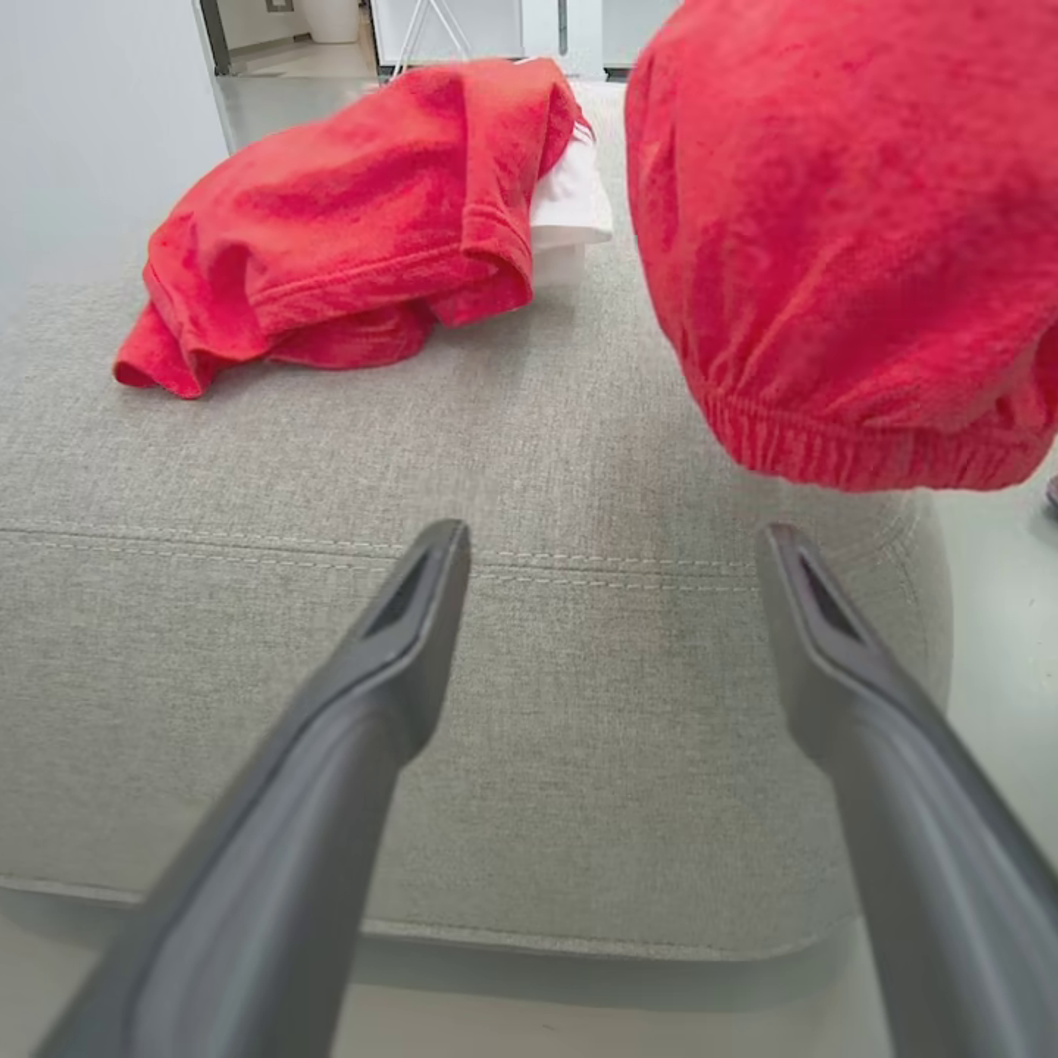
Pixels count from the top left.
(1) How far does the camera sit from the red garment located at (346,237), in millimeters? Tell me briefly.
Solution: About 282 mm from the camera.
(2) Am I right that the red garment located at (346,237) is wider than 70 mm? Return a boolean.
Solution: true
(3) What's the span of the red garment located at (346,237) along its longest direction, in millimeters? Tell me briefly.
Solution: It measures roughly 201 mm.
